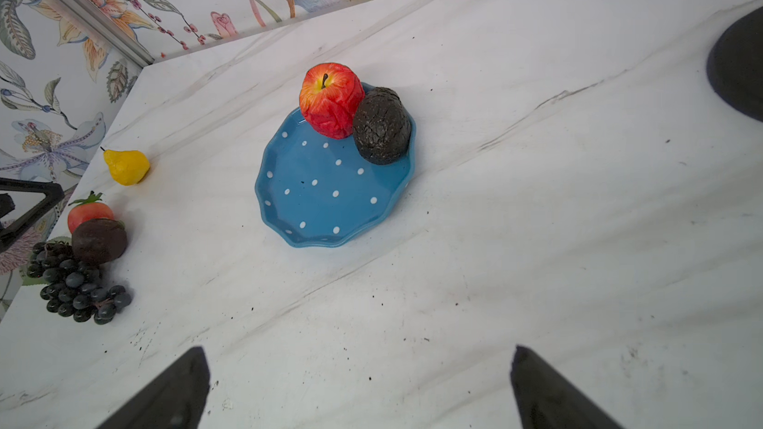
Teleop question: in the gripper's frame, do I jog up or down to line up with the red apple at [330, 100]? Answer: In gripper coordinates, the vertical direction toward the red apple at [330, 100] is up.
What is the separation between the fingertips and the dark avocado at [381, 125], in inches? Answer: About 8.8 inches.
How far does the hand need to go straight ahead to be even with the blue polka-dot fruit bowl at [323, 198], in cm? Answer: Looks like 24.3 centimeters.
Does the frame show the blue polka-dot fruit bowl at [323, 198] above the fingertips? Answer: Yes.
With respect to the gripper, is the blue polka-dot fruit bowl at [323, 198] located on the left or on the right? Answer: Pretty sure it's left.
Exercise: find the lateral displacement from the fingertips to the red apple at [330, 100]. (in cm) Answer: It's 3.1 centimeters to the left.
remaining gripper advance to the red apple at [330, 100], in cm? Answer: 26.1 centimeters from the fingertips.
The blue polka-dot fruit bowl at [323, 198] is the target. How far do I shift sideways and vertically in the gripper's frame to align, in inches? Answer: Move the gripper 1.6 inches to the left and 2.7 inches down.
